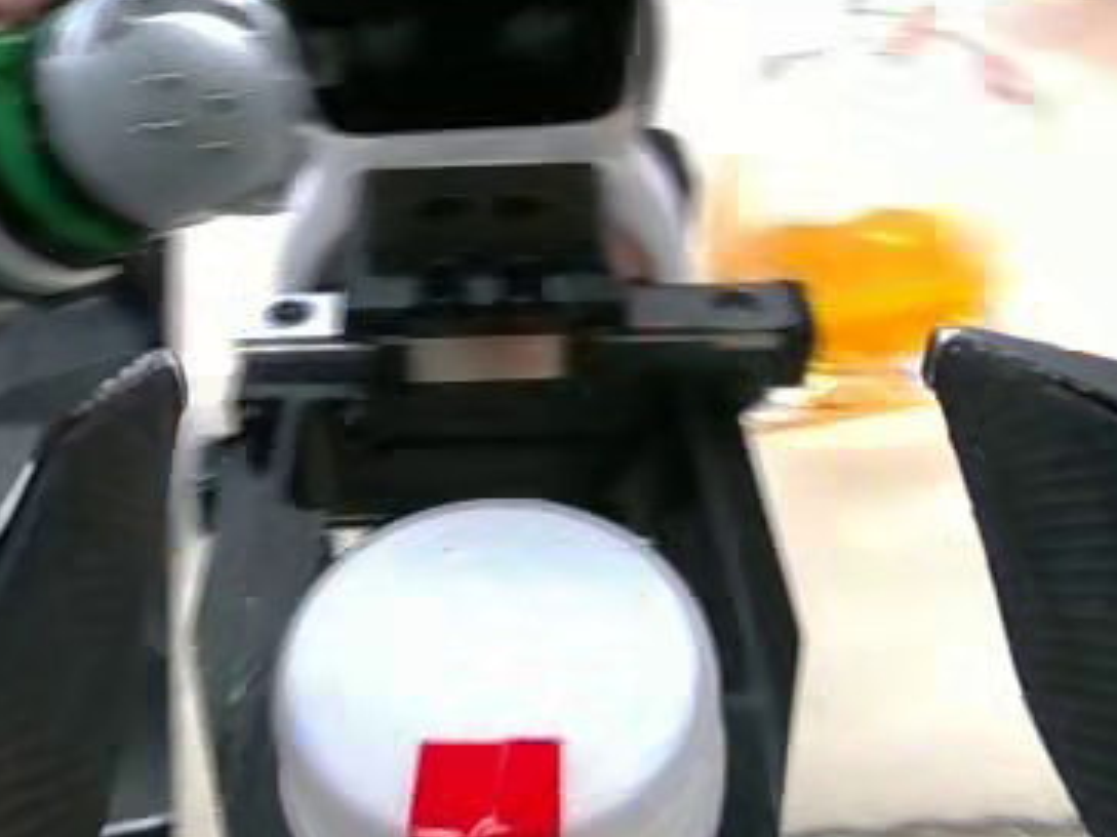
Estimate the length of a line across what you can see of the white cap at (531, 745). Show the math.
Physical size ≈ 3.3 cm
Edge pixels: (281, 763), (720, 732)
Size in the image = √((720 − 281)² + (763 − 732)²) = 440 px
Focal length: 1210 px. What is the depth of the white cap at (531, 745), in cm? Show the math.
Depth = focal length × physical size ÷ size in the image = 1210 × 3.3 ÷ 440 = 9.1 cm
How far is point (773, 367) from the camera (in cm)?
15.2
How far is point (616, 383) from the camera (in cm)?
15.6
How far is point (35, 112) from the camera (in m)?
0.273
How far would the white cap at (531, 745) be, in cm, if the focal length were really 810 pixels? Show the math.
Depth = focal length × physical size ÷ size in the image = 810 × 3.3 ÷ 440 = 6.1 cm
